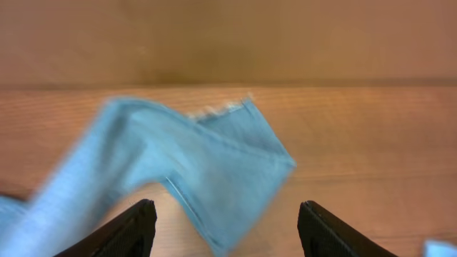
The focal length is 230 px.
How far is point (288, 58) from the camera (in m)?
0.363
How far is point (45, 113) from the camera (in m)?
0.360
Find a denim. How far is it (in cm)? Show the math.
Location: (216, 157)
Edge pixels: (50, 177), (287, 175)
Span in pixels = √((287 - 50)² + (177 - 175)²) = 237 px
Real span ≈ 35.2 cm
Distance from the camera = focal length × real span / span in pixels = 230 × 35.2 / 237 = 34.2 cm
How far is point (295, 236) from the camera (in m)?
0.338
